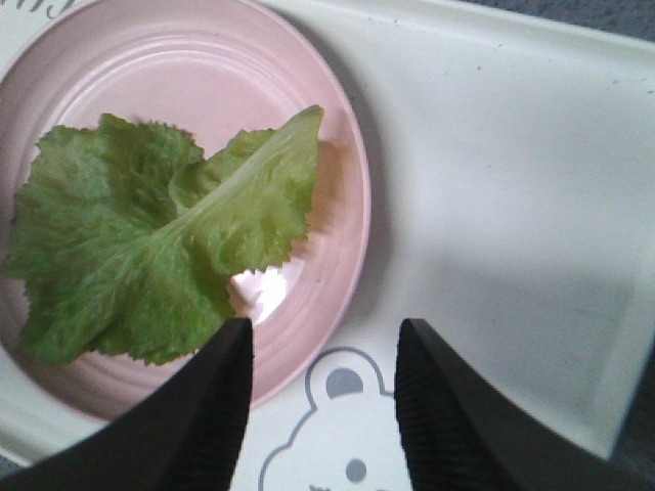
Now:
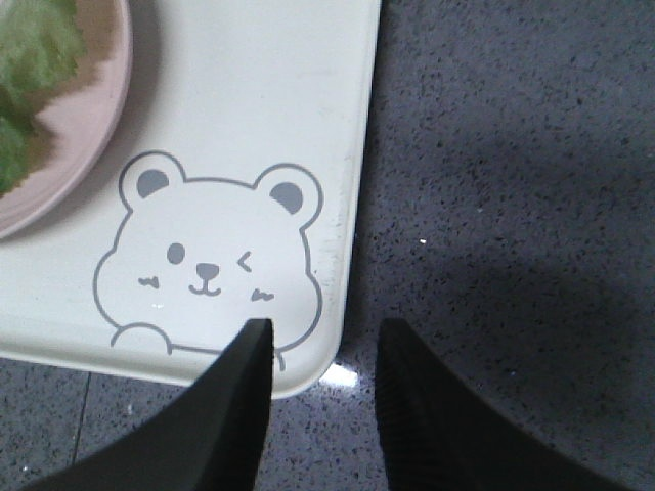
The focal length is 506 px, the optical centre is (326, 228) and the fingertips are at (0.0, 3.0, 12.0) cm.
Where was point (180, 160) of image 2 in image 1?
[380, 367]
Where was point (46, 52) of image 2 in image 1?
[263, 234]
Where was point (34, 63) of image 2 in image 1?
[247, 241]
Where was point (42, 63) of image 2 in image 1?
[257, 246]
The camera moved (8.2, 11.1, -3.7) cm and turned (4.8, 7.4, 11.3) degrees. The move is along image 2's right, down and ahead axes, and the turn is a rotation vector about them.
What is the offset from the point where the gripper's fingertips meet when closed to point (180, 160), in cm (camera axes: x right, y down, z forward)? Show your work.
Same point in image 1: (380, 367)
Lens distortion: small
With the camera's turn undone = (380, 367) rotated by (-4.8, -7.4, -11.3) degrees = (346, 405)
Parallax in y = 405 - 160 = 245 px
Pixels from centre = 405 - 228 = 177 px
Depth = (focal length * move down - pixels from centre * move ahead) / parallax = (506 * 11.1 - 177 * (-3.7)) / 245 = (5616.6 - (-654.9)) / 245 = 6271.5 / 245 = 25.6 cm
Right of the camera = (x - centre x) * depth / focal length = (180 - 326) * 25.6 / 506 = -7.4 cm
Down from the camera = (y - centre y) * depth / focal length = (160 - 228) * 25.6 / 506 = -3.4 cm
Offset = (right, down, depth) - fingertips = (-7.4, -3.4, 25.6) - (0.0, 3.0, 12.0) = (-7.4, -6.4, 13.6) cm
Between the fingers? no
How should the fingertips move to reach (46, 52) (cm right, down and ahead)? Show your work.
Same point in image 1: (263, 234)
Lens distortion: small
With the camera's turn undone = (263, 234) rotated by (-4.8, -7.4, -11.3) degrees = (202, 296)
Parallax in y = 296 - 52 = 244 px
Pixels from centre = 296 - 228 = 68 px
Depth = (focal length * move down - pixels from centre * move ahead) / parallax = (506 * 11.1 - 68 * (-3.7)) / 244 = (5616.6 - (-251.6)) / 244 = 5868.2 / 244 = 24.1 cm
Right of the camera ~ -13.2 cm
Down from the camera ~ -8.3 cm
Offset = (right, down, depth) - fingertips = (-13.2, -8.3, 24.1) - (0.0, 3.0, 12.0) = (-13.2, -11.3, 12.1) cm
Between the fingers? no
